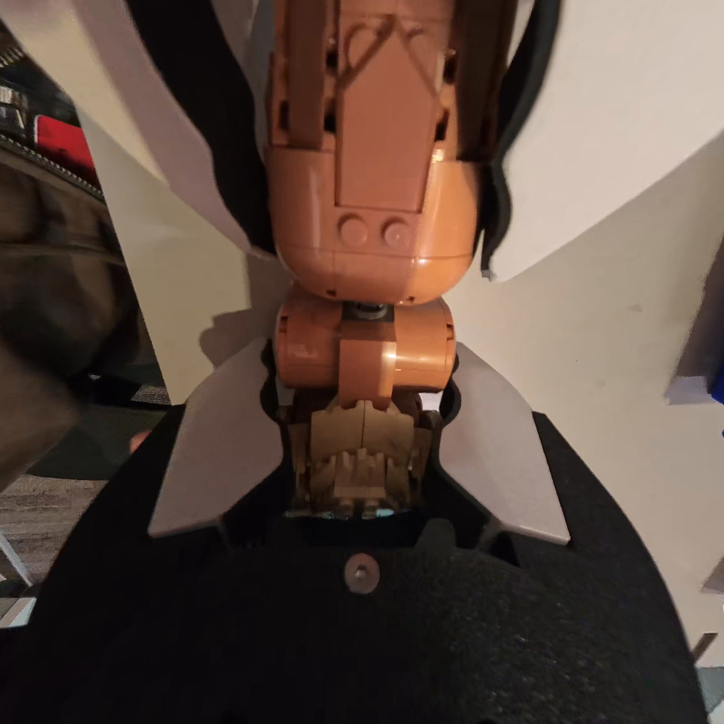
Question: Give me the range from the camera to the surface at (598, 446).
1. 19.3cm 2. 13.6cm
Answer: 1.

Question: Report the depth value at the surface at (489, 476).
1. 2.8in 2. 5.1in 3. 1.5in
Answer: 1.

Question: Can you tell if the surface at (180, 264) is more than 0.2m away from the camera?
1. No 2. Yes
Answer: 1.

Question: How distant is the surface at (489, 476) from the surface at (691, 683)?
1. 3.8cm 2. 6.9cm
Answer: 1.

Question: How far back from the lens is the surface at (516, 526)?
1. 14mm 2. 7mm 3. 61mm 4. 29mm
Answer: 3.

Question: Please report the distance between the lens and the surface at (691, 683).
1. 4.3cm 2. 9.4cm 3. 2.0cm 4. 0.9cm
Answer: 1.

